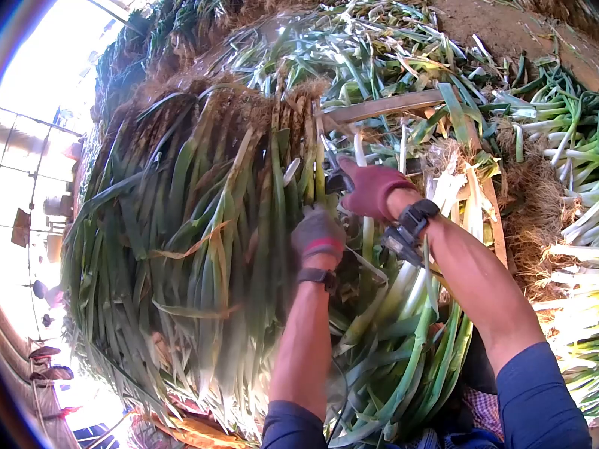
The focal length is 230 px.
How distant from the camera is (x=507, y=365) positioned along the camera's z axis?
122mm

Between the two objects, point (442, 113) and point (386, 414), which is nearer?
point (386, 414)

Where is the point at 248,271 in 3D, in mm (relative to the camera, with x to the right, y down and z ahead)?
(-95, 86, 414)

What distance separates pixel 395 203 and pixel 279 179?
0.253 m

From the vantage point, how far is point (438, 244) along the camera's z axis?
231 millimetres

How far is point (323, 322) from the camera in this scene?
1.030ft

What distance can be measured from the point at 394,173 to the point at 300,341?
278 millimetres

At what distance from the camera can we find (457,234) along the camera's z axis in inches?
8.54

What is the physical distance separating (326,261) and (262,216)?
0.573 feet

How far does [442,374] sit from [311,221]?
0.346 metres

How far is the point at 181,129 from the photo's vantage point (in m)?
0.512

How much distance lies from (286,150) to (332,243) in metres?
0.253

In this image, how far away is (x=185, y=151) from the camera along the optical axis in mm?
431

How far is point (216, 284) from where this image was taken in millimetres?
368

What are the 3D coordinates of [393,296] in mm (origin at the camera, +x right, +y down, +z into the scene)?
(169, 132, 379)

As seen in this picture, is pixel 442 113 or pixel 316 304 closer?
pixel 316 304

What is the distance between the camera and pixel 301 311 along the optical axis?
310 mm

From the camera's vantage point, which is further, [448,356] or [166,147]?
[166,147]

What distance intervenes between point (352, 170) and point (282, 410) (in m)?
0.360

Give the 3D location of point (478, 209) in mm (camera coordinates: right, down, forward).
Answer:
(344, -32, 344)

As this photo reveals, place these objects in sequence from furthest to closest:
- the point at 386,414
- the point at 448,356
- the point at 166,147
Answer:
the point at 166,147 → the point at 448,356 → the point at 386,414

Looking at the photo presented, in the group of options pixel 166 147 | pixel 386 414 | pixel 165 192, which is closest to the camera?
pixel 386 414

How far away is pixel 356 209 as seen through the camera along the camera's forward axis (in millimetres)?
330
